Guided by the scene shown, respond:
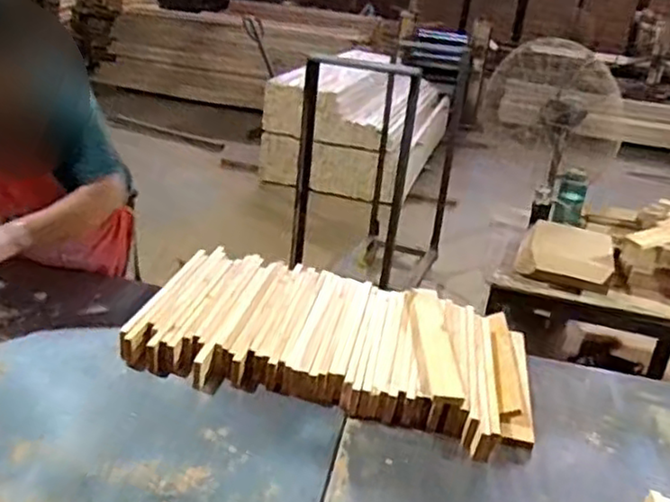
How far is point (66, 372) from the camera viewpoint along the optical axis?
54.54 inches

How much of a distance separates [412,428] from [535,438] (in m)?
0.25

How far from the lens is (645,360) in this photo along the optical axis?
2.56 m

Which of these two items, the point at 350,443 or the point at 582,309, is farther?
the point at 582,309

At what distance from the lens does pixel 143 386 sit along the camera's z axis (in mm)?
1382

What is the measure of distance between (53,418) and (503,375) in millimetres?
958

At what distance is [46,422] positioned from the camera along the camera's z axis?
48.98 inches

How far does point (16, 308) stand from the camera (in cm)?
157.8

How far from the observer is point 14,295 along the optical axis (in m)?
1.61

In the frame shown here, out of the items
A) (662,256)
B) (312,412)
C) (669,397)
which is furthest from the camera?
(662,256)

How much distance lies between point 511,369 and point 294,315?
0.53 metres

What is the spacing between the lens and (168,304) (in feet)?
5.18

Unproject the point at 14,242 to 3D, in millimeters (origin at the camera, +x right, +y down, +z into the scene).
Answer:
(-757, -20, 1562)

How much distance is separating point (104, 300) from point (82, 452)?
0.66 meters

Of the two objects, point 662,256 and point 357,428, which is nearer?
point 357,428

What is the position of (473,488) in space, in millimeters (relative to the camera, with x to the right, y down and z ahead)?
(256, 442, 1225)

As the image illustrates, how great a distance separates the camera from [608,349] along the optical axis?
97.79 inches

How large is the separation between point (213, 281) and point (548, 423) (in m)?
0.88

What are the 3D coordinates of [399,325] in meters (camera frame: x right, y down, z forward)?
(0.159, 0.183, 1.629)

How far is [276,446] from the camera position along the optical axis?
1.25 meters

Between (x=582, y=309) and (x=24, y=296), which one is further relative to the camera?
(x=582, y=309)

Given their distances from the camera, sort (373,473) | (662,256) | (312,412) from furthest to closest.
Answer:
1. (662,256)
2. (312,412)
3. (373,473)

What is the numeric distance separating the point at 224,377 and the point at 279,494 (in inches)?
13.47
